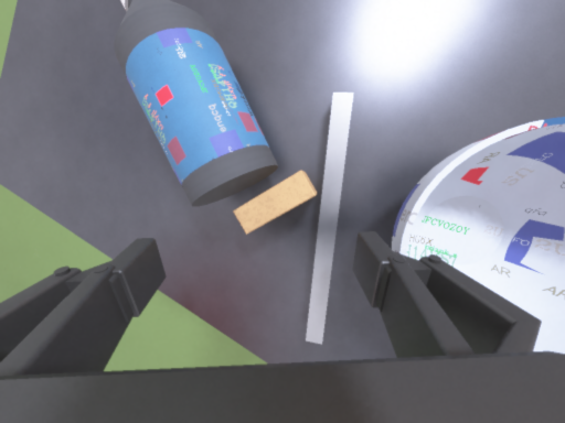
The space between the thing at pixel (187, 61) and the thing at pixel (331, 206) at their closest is 36 mm.
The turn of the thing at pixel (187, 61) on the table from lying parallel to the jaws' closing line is 65 degrees.
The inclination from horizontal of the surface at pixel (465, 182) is 43 degrees.
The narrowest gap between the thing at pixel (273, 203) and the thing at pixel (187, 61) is 13 mm.
